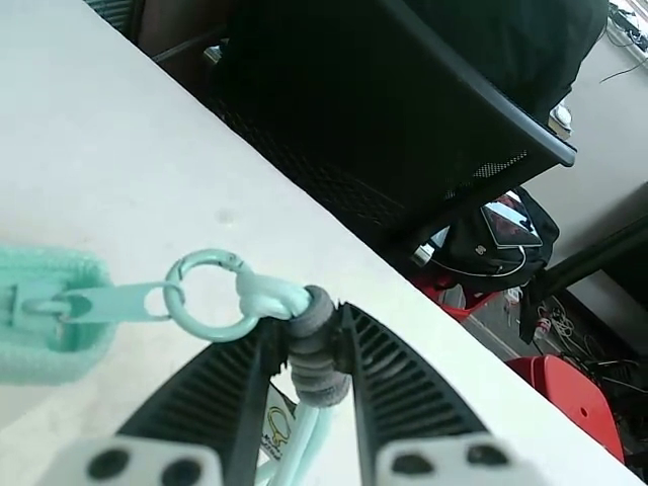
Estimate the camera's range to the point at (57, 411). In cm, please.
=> 26 cm
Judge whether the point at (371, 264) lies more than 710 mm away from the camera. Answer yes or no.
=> no
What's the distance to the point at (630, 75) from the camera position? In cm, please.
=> 154 cm
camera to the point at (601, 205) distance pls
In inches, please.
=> 72 in
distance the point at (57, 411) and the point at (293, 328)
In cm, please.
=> 22 cm
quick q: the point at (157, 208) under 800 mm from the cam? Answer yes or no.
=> yes
